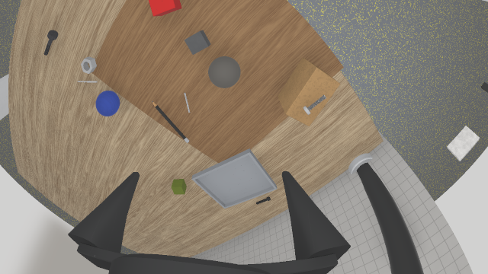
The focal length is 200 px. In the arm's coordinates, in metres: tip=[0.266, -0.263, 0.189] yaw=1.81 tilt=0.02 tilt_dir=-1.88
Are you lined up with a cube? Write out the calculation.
Cube: pixel (197, 42)
Spot straight below the gripper: (226, 75)
Offset right in the image ≈ -0.049 m
Offset up in the image ≈ 0.054 m
Image right, in the arm's axes = (cos(yaw), sin(yaw)) = (cos(1.81), sin(1.81)) = (-0.237, 0.972)
Image up, in the arm's axes = (-sin(yaw), cos(yaw)) = (-0.972, -0.237)
Move = offset right · image right + offset up · image up = -0.049 · (-0.237, 0.972) + 0.054 · (-0.972, -0.237) = (-0.041, -0.060) m
Target = tip + move = (0.266, -0.263) + (-0.041, -0.060) = (0.225, -0.323) m
Distance to move = √((-0.041)² + (-0.060)²) = 0.073 m
Lined up (within 0.02 m)? 0.073 ≥ 0.02, so no
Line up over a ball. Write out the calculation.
Ball: pixel (224, 71)
Spot straight below the gripper: (226, 75)
Offset right in the image ≈ -0.003 m
Offset up in the image ≈ 0.006 m
Image right, in the arm's axes = (cos(yaw), sin(yaw)) = (cos(1.81), sin(1.81)) = (-0.237, 0.972)
Image up, in the arm's axes = (-sin(yaw), cos(yaw)) = (-0.972, -0.237)
Move = offset right · image right + offset up · image up = -0.003 · (-0.237, 0.972) + 0.006 · (-0.972, -0.237) = (-0.005, -0.004) m
Target = tip + move = (0.266, -0.263) + (-0.005, -0.004) = (0.261, -0.267) m
Distance to move = √((-0.005)² + (-0.004)²) = 0.006 m
Already lined up (within 0.02 m)? 0.006 < 0.02, so yes
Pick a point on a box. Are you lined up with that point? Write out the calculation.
Box: pixel (306, 91)
Spot straight below the gripper: (226, 75)
Offset right in the image ≈ 0.128 m
Offset up in the image ≈ -0.018 m
Image right, in the arm's axes = (cos(yaw), sin(yaw)) = (cos(1.81), sin(1.81)) = (-0.237, 0.972)
Image up, in the arm's axes = (-sin(yaw), cos(yaw)) = (-0.972, -0.237)
Move = offset right · image right + offset up · image up = 0.128 · (-0.237, 0.972) + (-0.018) · (-0.972, -0.237) = (-0.013, 0.129) m
Target = tip + move = (0.266, -0.263) + (-0.013, 0.129) = (0.253, -0.134) m
Distance to move = √((-0.013)² + 0.129²) = 0.130 m
Lined up (within 0.02 m)? 0.130 ≥ 0.02, so no
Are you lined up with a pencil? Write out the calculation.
Pencil: pixel (170, 122)
Spot straight below the gripper: (226, 75)
Offset right in the image ≈ -0.131 m
Offset up in the image ≈ -0.114 m
Image right, in the arm's axes = (cos(yaw), sin(yaw)) = (cos(1.81), sin(1.81)) = (-0.237, 0.972)
Image up, in the arm's axes = (-sin(yaw), cos(yaw)) = (-0.972, -0.237)
Move = offset right · image right + offset up · image up = -0.131 · (-0.237, 0.972) + (-0.114) · (-0.972, -0.237) = (0.142, -0.100) m
Target = tip + move = (0.266, -0.263) + (0.142, -0.100) = (0.408, -0.363) m
Distance to move = √(0.142² + (-0.100)²) = 0.174 m
Lined up (within 0.02 m)? 0.174 ≥ 0.02, so no
